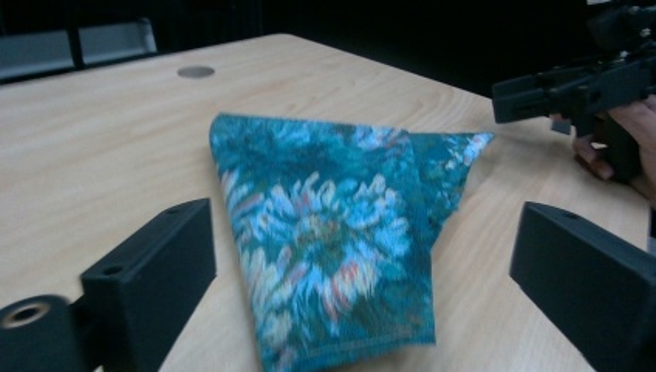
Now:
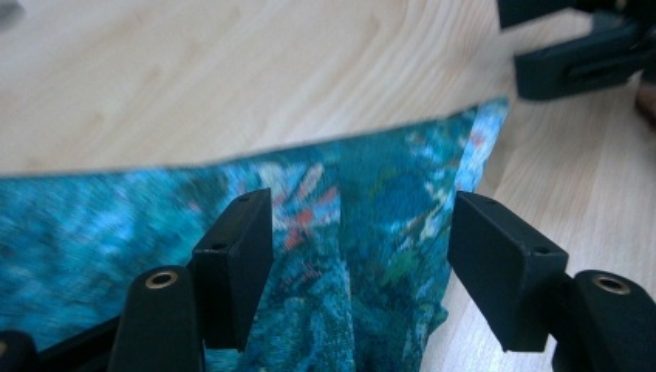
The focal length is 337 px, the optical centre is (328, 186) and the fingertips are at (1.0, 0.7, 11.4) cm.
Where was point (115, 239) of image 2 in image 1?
[302, 141]
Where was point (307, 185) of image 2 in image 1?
[393, 133]
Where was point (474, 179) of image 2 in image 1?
[474, 153]
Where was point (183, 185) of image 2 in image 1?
[334, 126]
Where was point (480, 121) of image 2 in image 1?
[478, 135]
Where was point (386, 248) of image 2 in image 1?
[428, 167]
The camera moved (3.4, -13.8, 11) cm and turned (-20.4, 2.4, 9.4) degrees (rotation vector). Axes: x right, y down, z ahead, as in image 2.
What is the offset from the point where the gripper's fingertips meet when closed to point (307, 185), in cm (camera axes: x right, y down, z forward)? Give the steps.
In image 1: (393, 133)
Lens distortion: small
Without the rotation = (393, 133) rotated by (20.4, -2.4, -9.4) degrees = (365, -13)
Shift in y = -13 − 185 = -198 px
Pixels from centre = -13 − 186 = -199 px
Depth = (focal length × move down − pixels from centre × move ahead) / shift = (337 × (-13.8) − (-199) × 11) / (-198) = (-4650.6 − (-2189)) / (-198) = -2461.6 / (-198) = 12.4 cm
Right of the camera = (x − centre x) × depth / focal length = (307 − 328) × 12.4 / 337 = -0.8 cm
Down from the camera = (y − centre y) × depth / focal length = (185 − 186) × 12.4 / 337 = 0.0 cm
Offset = (right, down, depth) − fingertips = (-0.8, 0.0, 12.4) − (1.0, 0.7, 11.4) = (-1.8, -0.7, 1.0) cm
Is that point where the fingertips would close? maybe
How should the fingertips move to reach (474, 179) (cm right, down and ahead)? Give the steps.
In image 1: (474, 153)
Lens distortion: small
Without the rotation = (474, 153) rotated by (20.4, -2.4, -9.4) degrees = (455, -2)
Shift in y = -2 − 179 = -181 px
Pixels from centre = -2 − 186 = -188 px
Depth = (focal length × move down − pixels from centre × move ahead) / shift = (337 × (-13.8) − (-188) × 11) / (-181) = (-4650.6 − (-2068)) / (-181) = -2582.6 / (-181) = 14.3 cm
Right of the camera = (x − centre x) × depth / focal length = (474 − 328) × 14.3 / 337 = 6.2 cm
Down from the camera = (y − centre y) × depth / focal length = (179 − 186) × 14.3 / 337 = -0.3 cm
Offset = (right, down, depth) − fingertips = (6.2, -0.3, 14.3) − (1.0, 0.7, 11.4) = (5.2, -1.0, 2.9) cm
Is that point where the fingertips would close? no
